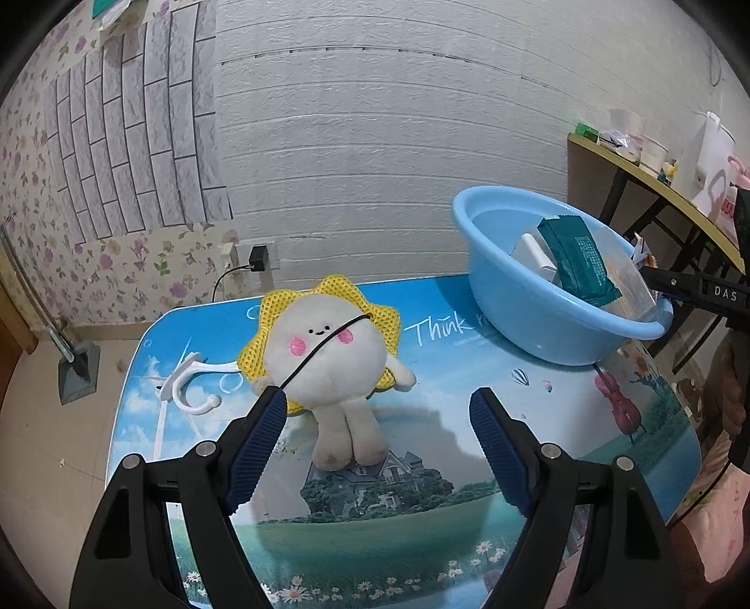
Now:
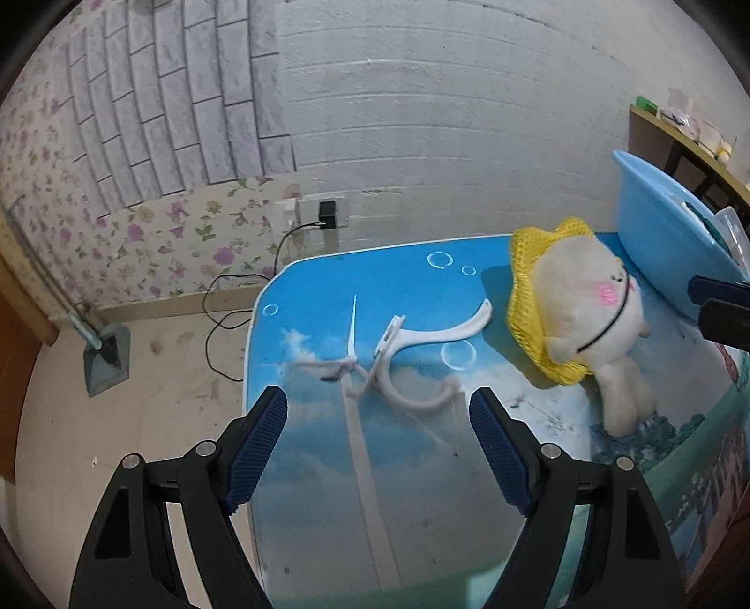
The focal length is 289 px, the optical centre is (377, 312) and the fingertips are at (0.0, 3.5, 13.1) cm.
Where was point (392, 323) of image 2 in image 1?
[188, 357]
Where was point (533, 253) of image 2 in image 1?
[278, 309]
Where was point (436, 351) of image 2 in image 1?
[218, 378]
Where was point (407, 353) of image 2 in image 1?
[200, 377]
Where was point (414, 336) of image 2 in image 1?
[201, 367]
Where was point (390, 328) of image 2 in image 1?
[186, 360]
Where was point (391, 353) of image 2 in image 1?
[183, 376]
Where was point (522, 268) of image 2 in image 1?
[266, 321]
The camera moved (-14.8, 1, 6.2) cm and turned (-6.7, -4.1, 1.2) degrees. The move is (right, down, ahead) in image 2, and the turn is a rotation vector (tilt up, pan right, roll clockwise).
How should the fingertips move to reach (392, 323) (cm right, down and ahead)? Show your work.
Match in image 1: (188, 357)
Lens distortion: too large to triangulate
Depth by eye ≈ 15.2 cm
Right of the camera = (x − centre x) × depth / focal length = (392 − 377) × 15.2 / 289 = 0.8 cm
Down from the camera = (y − centre y) × depth / focal length = (323 − 312) × 15.2 / 289 = 0.6 cm
From the fingertips = (right, down, depth) − fingertips = (0.8, 0.6, 15.2) − (0.0, 3.5, 13.1) = (0.8, -2.9, 2.1) cm
Between the fingers? no
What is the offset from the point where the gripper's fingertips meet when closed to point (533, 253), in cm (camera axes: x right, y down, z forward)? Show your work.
Match in image 1: (278, 309)
Lens distortion: too large to triangulate
Depth by eye ≈ 14.1 cm
Right of the camera ≈ 8.6 cm
Down from the camera ≈ -3.3 cm
From the fingertips = (right, down, depth) − fingertips = (8.6, -3.3, 14.1) − (0.0, 3.5, 13.1) = (8.6, -6.8, 1.0) cm
Between the fingers? no
